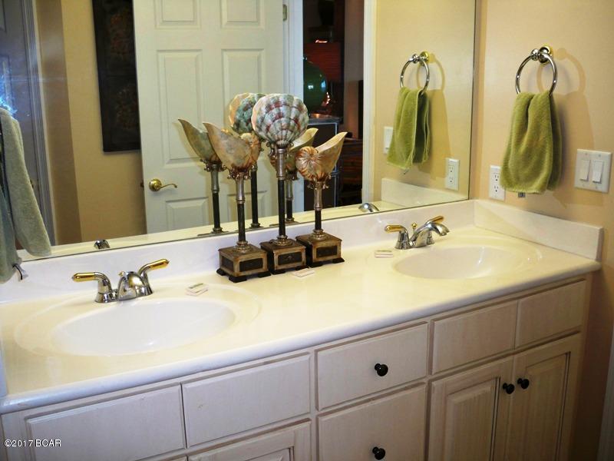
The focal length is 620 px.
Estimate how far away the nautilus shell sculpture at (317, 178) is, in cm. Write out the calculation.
Edge pixels: (321, 144), (318, 265)
Actual size: about 36.3 cm
Size in pixels = sqrt((321 - 318)^2 + (265 - 144)^2) = 121 px
Depth = focal length * actual size / size in pixels = 620 * 36.3 / 121 = 186.0 cm
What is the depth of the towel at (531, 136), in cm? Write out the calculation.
Edge pixels: (546, 90), (526, 194)
Actual size: about 32.8 cm
Size in pixels = sqrt((546 - 526)^2 + (194 - 90)^2) = 106 px
Depth = focal length * actual size / size in pixels = 620 * 32.8 / 106 = 191.8 cm
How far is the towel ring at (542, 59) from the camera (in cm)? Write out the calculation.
Edge pixels: (549, 47), (549, 93)
Actual size: about 14.3 cm
Size in pixels = 93 - 47 = 46 px
Depth = focal length * actual size / size in pixels = 620 * 14.3 / 46 = 192.7 cm
